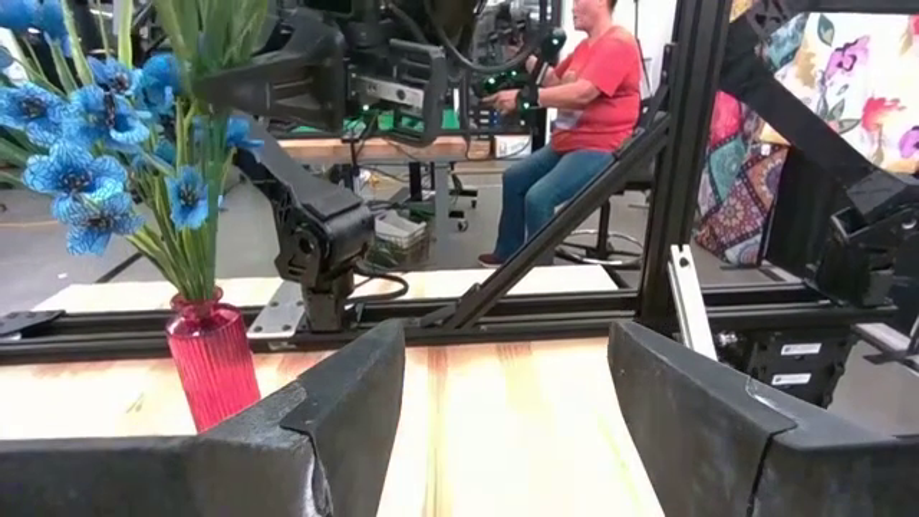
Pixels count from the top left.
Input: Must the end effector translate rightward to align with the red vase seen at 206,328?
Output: no
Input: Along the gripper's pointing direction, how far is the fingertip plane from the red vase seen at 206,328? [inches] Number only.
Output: 8.1
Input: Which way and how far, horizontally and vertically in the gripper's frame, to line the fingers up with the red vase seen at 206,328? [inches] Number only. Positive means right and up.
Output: -7.9, -4.1
